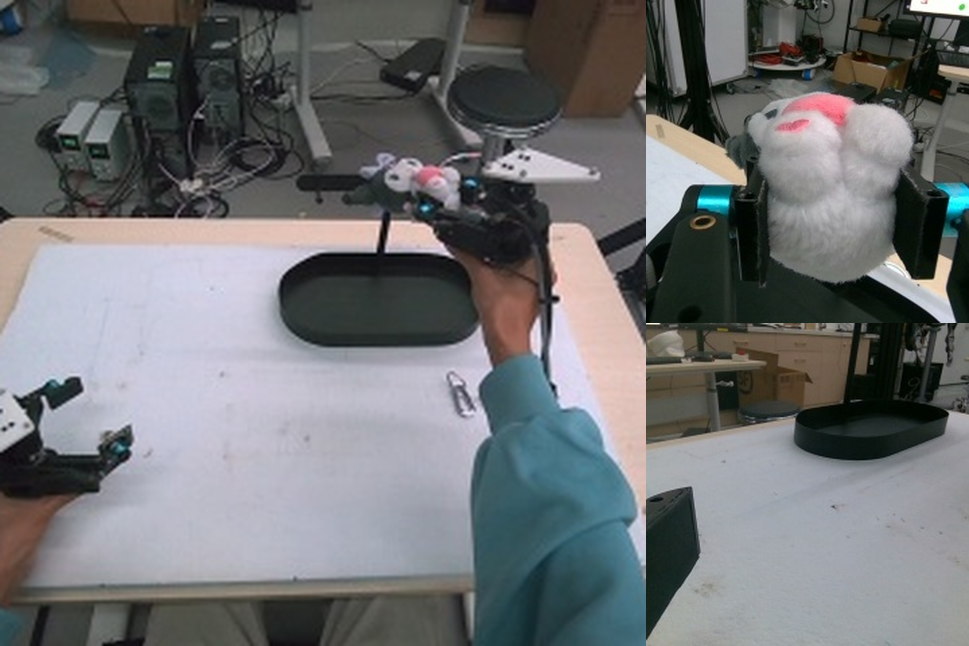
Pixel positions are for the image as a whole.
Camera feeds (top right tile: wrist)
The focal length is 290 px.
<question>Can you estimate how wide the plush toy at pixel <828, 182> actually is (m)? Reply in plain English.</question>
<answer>Width-wise, the plush toy at pixel <828, 182> comes in at 0.043 m.</answer>
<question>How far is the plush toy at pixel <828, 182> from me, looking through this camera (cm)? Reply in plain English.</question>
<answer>The distance from the camera to the plush toy at pixel <828, 182> is 8.7 cm.</answer>
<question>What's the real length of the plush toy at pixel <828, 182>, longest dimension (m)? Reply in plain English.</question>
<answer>The real-world length of the plush toy at pixel <828, 182> comes to approximately 0.063 m.</answer>
